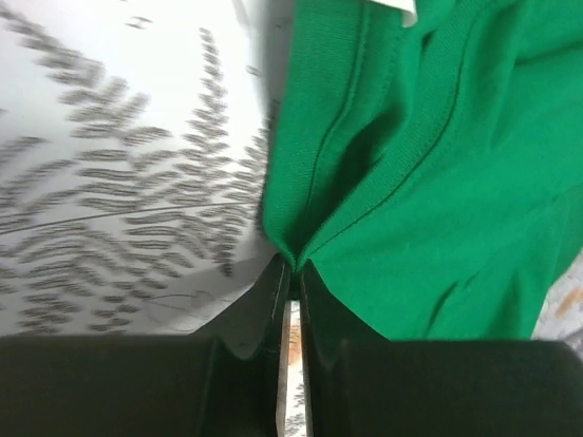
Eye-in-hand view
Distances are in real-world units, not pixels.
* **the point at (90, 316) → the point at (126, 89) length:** 6.6 cm
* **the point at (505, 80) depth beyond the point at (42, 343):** 13.0 cm
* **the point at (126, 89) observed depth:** 9.5 cm
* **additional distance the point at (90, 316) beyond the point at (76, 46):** 3.3 cm
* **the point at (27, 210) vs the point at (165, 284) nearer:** the point at (27, 210)
